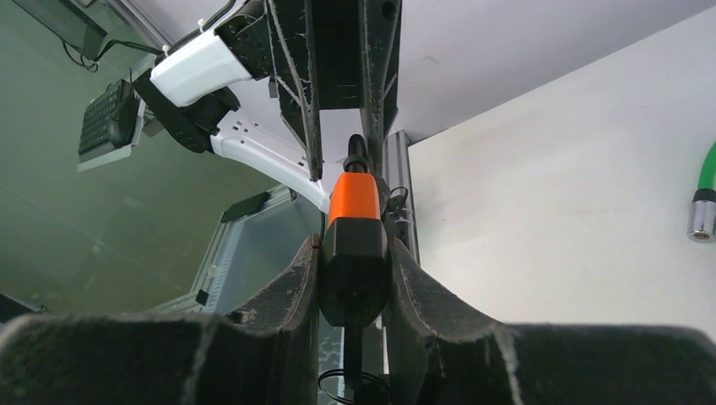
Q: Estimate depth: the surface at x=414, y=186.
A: approximately 67.5 cm
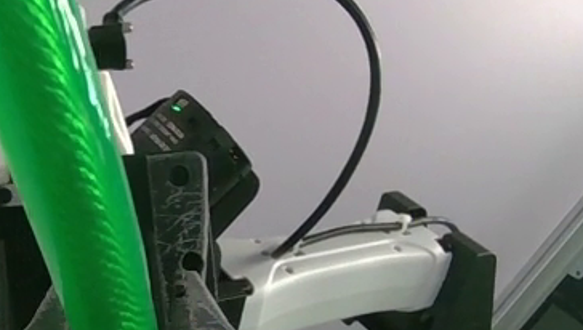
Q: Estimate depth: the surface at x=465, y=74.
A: approximately 88.3 cm
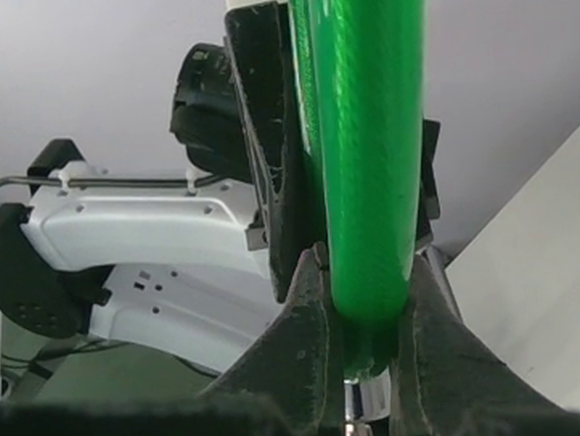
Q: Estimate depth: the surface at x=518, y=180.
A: approximately 83.8 cm
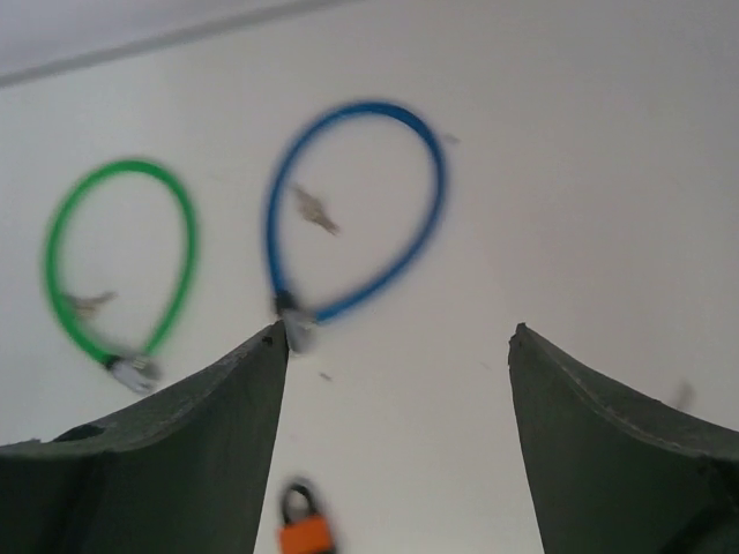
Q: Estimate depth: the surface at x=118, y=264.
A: approximately 54.8 cm
